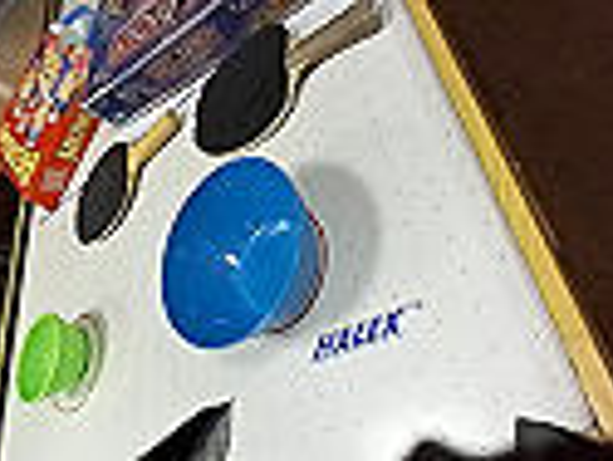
The green bowl at (51, 355) lies at roughly 541mm from the camera.
The point at (311, 110) lies at roughly 425mm from the camera.
The blue bowl at (237, 252) lies at roughly 416mm from the camera.
The point at (536, 247) lies at roughly 253mm from the camera.
The point at (458, 252) lies at roughly 295mm from the camera.
The point at (326, 198) lies at roughly 382mm from the camera.
The point at (434, 384) sits 280mm from the camera.
